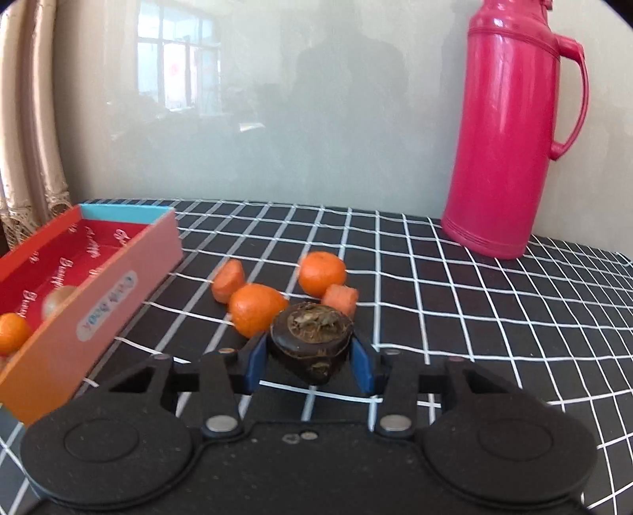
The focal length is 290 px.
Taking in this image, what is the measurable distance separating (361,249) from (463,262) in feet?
0.398

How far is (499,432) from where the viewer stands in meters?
0.047

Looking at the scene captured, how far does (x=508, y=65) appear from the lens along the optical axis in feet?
0.689

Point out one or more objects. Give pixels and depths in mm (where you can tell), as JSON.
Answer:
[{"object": "dark water chestnut", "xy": [312, 340]}, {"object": "red box", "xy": [59, 300]}, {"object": "tangerine", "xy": [12, 332]}, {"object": "checked cloth", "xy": [474, 297], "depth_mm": 255}]

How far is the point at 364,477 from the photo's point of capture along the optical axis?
42 millimetres

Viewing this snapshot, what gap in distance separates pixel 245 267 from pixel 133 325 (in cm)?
12.5

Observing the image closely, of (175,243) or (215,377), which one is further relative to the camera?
(175,243)

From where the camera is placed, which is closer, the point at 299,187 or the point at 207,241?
the point at 207,241

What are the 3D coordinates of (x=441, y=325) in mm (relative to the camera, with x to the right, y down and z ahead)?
(109, 46, 224)

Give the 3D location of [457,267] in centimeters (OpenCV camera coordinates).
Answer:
(16.3, -0.3, 29.7)

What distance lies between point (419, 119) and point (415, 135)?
0.025 meters

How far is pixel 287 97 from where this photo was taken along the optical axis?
38.1 centimetres

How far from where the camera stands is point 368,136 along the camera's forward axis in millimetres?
393

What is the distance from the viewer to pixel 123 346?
19.1cm

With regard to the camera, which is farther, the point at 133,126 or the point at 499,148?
the point at 133,126

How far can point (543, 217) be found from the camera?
15.20 inches

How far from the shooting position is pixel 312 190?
0.452 metres

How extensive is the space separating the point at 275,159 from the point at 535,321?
0.411 meters
